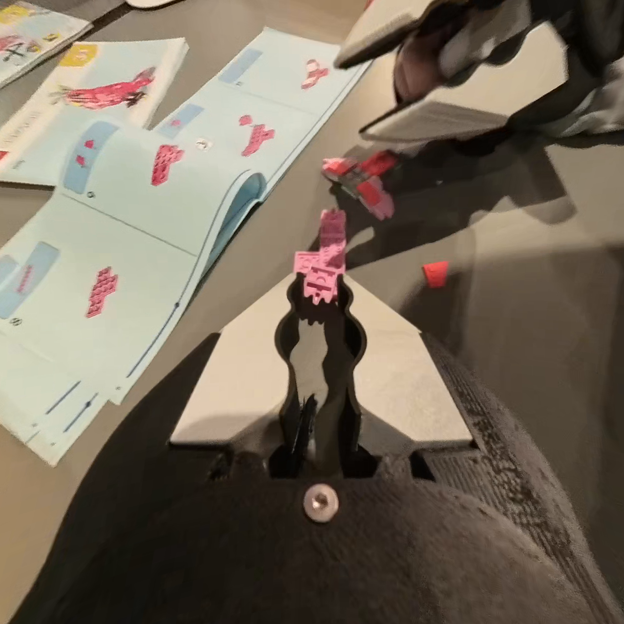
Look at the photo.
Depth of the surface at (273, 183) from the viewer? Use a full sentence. From the viewpoint of this photo, the surface at (273, 183) is 8.4 inches away.
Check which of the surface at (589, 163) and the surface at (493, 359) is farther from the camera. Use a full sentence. Measured from the camera, the farther of the surface at (589, 163) and the surface at (493, 359) is the surface at (589, 163).
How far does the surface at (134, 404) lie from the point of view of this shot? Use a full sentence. The camera's distance to the surface at (134, 404) comes out to 6.5 inches.
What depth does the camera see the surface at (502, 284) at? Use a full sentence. Along the camera's viewing axis, the surface at (502, 284) is 6.7 inches out.
